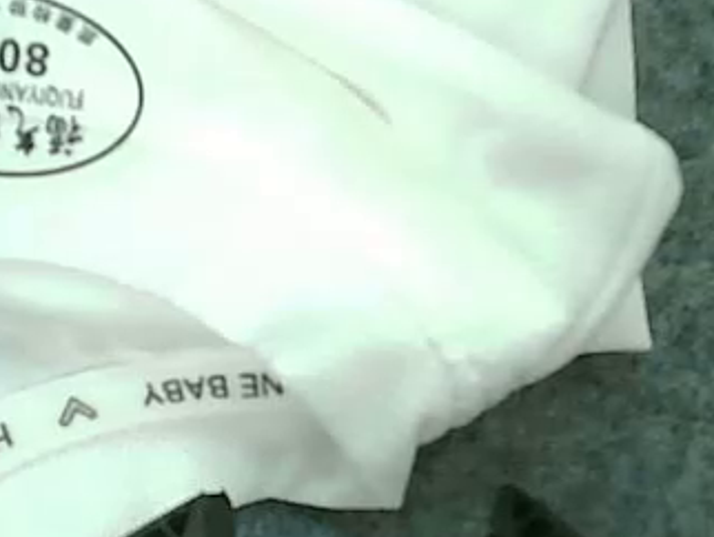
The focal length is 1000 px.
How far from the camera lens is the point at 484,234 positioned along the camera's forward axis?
11.9cm

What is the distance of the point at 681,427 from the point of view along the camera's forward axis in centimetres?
15.2

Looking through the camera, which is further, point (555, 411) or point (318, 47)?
point (555, 411)

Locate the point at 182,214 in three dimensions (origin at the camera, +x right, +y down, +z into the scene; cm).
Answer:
(-2.1, -0.7, 12.1)

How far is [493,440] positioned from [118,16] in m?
0.078

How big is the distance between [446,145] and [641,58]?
0.044 metres

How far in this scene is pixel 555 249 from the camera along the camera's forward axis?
11.8 cm

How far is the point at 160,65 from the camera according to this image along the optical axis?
0.394 ft

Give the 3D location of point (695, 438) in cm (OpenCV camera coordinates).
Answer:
(5.1, 2.6, 15.3)

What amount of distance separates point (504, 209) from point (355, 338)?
0.023 metres

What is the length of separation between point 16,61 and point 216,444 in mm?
55

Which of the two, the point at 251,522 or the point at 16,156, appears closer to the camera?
the point at 16,156

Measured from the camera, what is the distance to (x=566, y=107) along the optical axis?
0.119m

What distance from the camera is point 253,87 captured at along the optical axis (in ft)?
0.399

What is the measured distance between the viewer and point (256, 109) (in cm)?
12.1

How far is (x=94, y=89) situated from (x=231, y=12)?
0.75 inches

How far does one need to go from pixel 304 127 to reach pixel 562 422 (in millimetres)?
61

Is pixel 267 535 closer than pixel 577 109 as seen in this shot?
No

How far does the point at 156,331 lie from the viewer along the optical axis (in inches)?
4.94

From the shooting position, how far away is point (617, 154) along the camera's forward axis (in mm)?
118

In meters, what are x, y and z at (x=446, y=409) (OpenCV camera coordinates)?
(0.011, 0.017, 0.120)
